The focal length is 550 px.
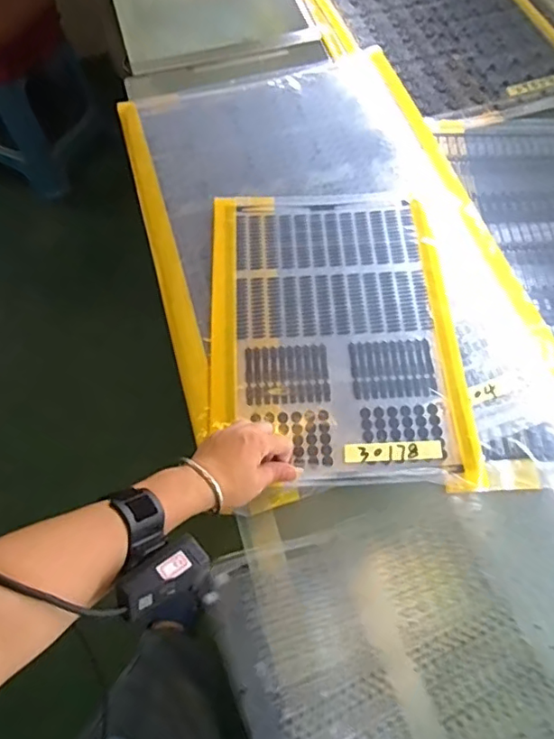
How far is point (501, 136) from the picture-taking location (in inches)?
32.11

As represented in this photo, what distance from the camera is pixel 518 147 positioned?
808 mm

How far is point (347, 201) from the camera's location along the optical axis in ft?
2.532

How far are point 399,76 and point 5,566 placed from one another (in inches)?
34.69

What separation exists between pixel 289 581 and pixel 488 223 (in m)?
0.552

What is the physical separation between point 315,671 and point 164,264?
51.5 cm

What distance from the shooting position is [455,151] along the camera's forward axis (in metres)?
0.803

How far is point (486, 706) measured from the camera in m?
0.453

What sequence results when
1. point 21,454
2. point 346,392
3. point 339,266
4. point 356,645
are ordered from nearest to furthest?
1. point 356,645
2. point 346,392
3. point 339,266
4. point 21,454

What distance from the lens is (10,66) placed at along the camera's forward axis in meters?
1.497

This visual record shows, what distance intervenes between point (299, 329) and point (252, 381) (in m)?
0.091

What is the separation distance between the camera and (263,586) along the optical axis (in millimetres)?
457

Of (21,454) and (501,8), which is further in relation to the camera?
(21,454)

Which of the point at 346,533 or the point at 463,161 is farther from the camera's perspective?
the point at 463,161

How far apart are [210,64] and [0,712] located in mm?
951

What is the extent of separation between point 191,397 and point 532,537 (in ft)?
1.304

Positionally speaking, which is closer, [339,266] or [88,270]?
[339,266]

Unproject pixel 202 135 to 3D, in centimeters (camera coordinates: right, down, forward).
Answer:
(-11.5, -36.5, 83.7)

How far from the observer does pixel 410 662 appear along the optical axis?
1.515 feet

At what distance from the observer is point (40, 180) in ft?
5.465

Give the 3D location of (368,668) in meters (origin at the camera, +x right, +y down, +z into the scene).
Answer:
(0.074, 0.237, 0.449)

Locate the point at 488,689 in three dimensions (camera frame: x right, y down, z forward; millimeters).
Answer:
(174, 262, 460)

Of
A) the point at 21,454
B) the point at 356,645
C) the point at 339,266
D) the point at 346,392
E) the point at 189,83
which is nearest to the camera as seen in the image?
the point at 356,645
